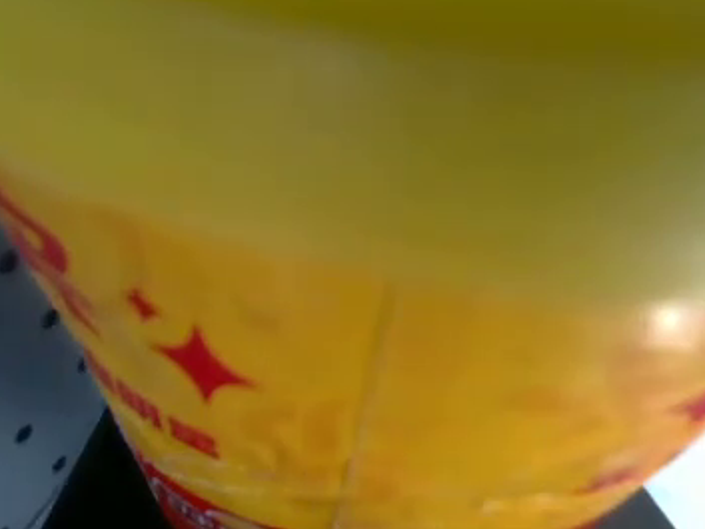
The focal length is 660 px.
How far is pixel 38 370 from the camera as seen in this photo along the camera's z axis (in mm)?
150

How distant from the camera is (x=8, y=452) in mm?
151

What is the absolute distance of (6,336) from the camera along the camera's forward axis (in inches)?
5.34

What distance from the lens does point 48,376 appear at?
0.506ft

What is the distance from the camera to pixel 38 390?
15.2cm
